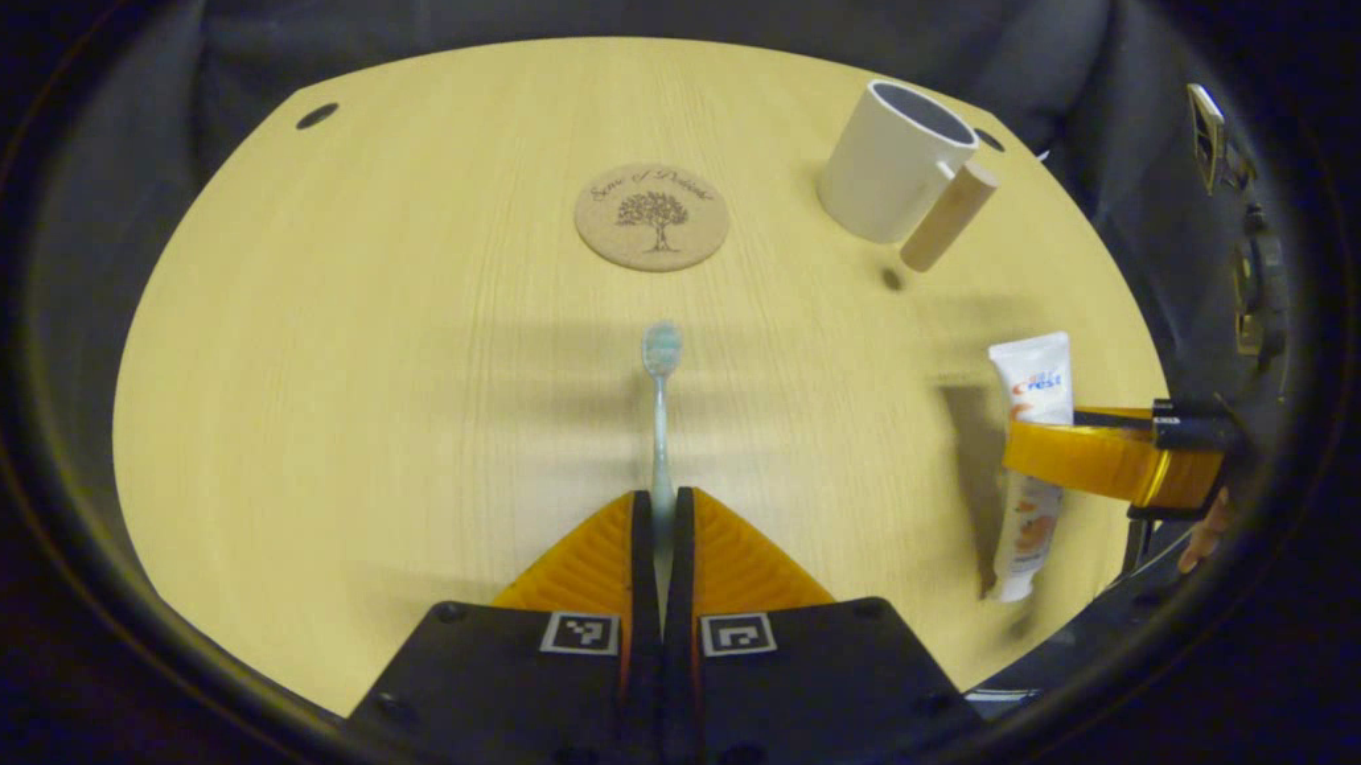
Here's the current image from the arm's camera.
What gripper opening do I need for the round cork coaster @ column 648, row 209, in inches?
3.7 inches
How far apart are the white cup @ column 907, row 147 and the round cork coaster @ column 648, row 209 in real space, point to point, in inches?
6.4 inches
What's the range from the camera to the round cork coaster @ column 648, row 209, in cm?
24.9 centimeters
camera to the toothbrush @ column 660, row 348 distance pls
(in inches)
6.9 inches
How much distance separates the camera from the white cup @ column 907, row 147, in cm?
18.7 centimeters
